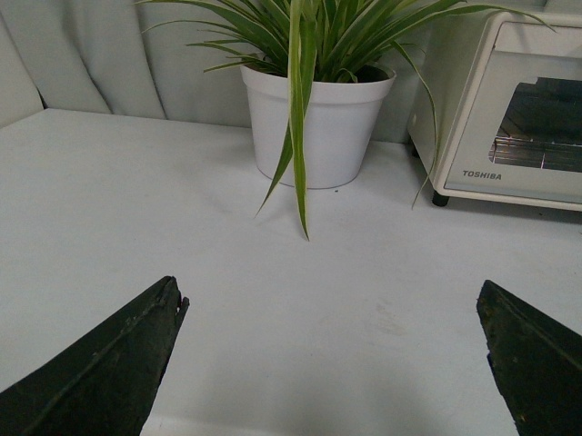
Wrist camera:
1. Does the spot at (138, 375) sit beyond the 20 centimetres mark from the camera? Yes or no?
No
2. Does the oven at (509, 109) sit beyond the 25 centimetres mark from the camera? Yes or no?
Yes
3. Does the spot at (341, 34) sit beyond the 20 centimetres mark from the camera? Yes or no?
Yes
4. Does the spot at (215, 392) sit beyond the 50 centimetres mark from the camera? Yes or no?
No
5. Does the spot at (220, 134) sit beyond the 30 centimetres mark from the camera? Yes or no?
Yes
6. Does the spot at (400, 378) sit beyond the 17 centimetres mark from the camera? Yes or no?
Yes
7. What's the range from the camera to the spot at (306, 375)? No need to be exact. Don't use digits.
Twenty-three centimetres
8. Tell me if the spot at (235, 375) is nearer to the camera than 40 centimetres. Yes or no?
Yes
